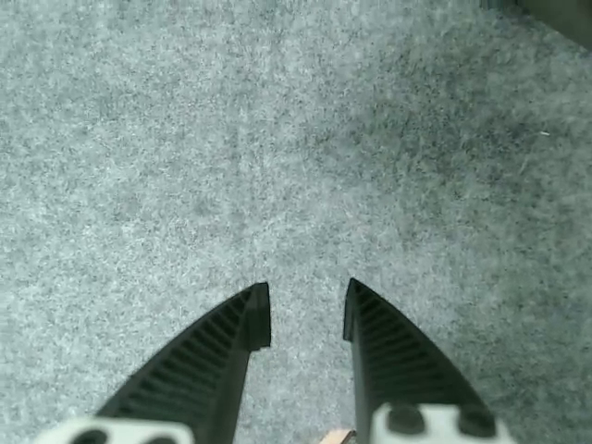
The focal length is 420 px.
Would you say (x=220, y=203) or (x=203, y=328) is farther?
(x=220, y=203)

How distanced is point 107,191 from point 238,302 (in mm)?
118

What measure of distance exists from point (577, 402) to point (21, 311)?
0.280 meters

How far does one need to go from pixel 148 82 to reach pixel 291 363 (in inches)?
5.94

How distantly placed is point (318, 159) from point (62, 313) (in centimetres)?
15.4

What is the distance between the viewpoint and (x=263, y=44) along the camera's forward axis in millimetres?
187

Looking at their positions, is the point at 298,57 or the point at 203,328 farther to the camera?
the point at 298,57

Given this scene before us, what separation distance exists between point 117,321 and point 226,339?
136mm

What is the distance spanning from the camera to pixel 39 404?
229 mm

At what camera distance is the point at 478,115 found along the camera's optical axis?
183 millimetres

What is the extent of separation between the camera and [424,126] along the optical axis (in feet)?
0.608

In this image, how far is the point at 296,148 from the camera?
19.3 cm

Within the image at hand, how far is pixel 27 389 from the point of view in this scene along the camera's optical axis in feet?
0.750

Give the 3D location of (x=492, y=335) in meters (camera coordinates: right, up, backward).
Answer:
(0.096, -0.055, -0.197)

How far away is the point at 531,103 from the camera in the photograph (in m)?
0.180

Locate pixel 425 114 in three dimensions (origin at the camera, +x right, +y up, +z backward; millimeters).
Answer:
(61, 45, -185)

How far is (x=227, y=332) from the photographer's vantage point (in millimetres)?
108

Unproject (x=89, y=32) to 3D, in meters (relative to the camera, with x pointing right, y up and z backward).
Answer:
(-0.090, 0.084, -0.193)

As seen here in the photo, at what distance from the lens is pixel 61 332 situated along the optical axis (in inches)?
8.72

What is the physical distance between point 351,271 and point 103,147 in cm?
13.2
